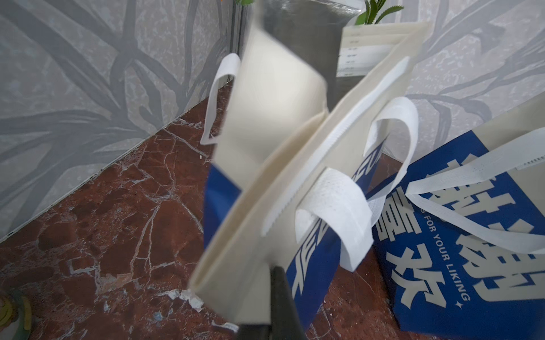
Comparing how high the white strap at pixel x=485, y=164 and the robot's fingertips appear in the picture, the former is higher.
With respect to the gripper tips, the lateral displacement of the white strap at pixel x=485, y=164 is 9.4 in right.
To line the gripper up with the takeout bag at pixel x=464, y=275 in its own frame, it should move 8.5 in right and 4.2 in down.
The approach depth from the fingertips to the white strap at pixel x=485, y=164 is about 5.0 in.
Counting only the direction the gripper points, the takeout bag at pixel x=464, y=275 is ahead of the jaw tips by 3.0 in.
